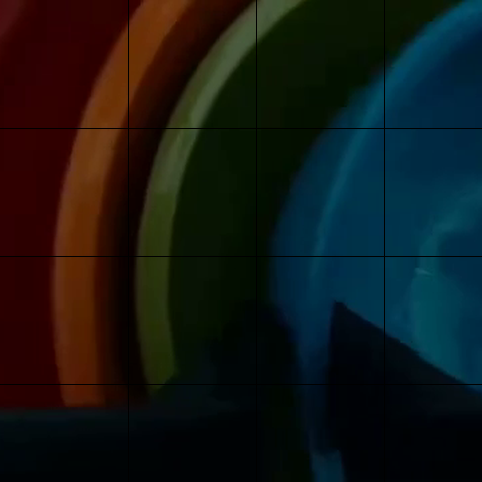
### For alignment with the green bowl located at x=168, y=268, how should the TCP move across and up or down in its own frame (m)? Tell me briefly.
About 0.030 m left and 0.021 m up.

